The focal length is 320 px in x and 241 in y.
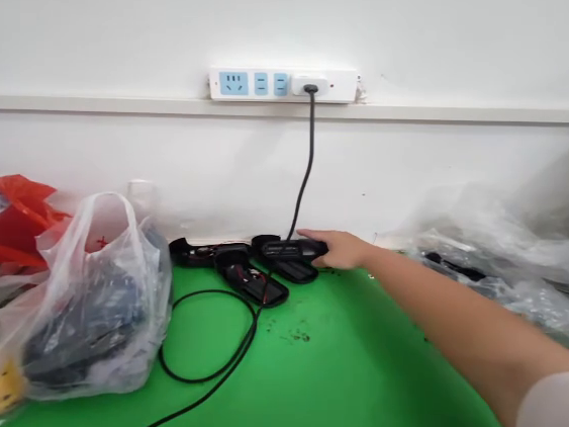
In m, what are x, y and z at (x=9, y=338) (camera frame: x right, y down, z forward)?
(-0.256, 0.154, 0.312)

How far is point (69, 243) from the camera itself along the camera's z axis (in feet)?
1.136

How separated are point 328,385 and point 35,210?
0.448m

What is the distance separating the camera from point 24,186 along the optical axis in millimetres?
395

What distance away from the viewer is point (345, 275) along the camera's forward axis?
550 mm

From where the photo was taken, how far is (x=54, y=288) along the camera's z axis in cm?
33.1

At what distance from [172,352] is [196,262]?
0.195m

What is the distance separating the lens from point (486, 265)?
531 millimetres

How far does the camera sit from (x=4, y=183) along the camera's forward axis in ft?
1.319

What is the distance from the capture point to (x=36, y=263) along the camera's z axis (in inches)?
15.63

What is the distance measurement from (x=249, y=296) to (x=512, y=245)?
1.275 feet

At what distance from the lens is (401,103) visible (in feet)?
1.374

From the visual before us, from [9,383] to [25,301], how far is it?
0.102m

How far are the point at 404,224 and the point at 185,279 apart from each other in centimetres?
40.2

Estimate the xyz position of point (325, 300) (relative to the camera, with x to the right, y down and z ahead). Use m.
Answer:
(0.063, 0.171, 0.495)

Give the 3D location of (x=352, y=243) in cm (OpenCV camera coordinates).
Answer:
(10.1, 5.6, 47.5)

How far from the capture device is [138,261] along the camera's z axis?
404 mm

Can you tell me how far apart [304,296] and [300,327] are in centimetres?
6.2
